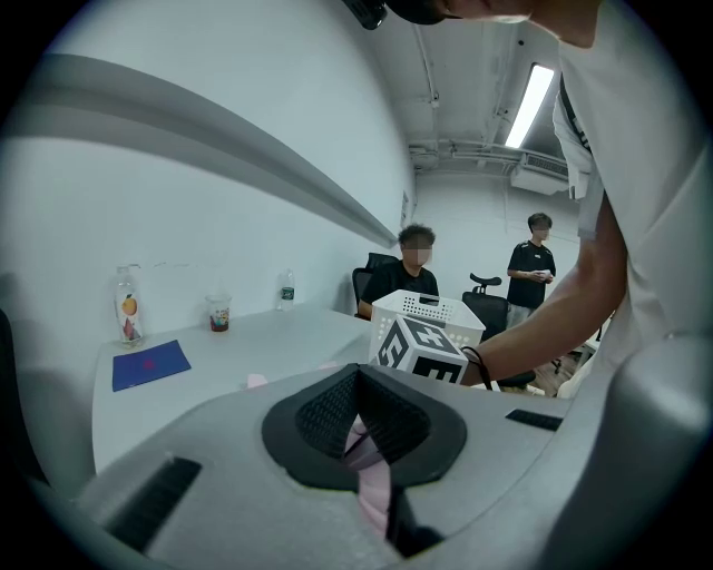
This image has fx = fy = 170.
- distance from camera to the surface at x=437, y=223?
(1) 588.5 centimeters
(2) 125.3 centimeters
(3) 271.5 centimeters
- 3
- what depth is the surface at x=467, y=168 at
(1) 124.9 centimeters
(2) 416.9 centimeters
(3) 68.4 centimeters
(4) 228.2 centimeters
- 4
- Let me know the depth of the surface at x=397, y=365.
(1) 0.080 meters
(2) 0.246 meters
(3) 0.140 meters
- 3
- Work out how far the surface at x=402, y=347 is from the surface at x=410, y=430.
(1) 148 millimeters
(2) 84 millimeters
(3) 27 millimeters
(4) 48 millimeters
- 2
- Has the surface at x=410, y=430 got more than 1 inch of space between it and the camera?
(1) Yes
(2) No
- 1
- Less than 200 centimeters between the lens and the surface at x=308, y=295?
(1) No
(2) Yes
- 2
